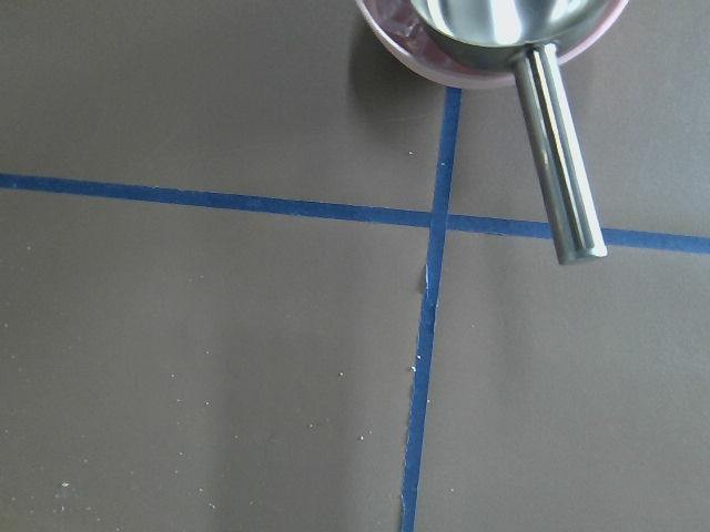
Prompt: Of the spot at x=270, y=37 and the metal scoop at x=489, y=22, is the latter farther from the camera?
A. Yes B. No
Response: B. No

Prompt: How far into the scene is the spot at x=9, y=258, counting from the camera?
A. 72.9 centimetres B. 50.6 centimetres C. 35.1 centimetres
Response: C. 35.1 centimetres

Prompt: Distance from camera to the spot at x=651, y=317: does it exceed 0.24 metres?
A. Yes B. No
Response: A. Yes

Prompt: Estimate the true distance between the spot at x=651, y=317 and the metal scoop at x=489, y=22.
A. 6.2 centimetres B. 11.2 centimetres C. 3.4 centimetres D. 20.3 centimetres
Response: D. 20.3 centimetres

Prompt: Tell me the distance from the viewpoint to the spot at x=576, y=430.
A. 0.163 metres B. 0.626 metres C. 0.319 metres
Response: C. 0.319 metres

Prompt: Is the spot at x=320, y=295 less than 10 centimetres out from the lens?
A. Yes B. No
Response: B. No

